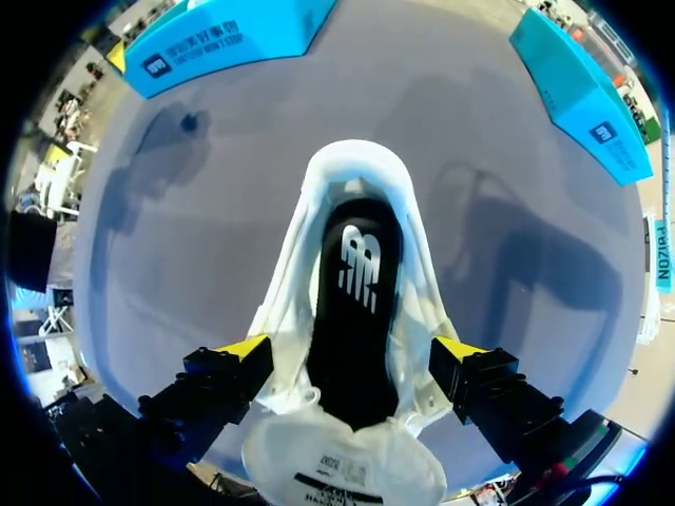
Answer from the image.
The camera's distance to the spot at column 448, row 426 comes out to 188 millimetres.
A straight line from the spot at column 485, row 128 to the spot at column 448, row 426 would be 361 millimetres long.
The depth of the spot at column 307, row 152 is 198 millimetres.
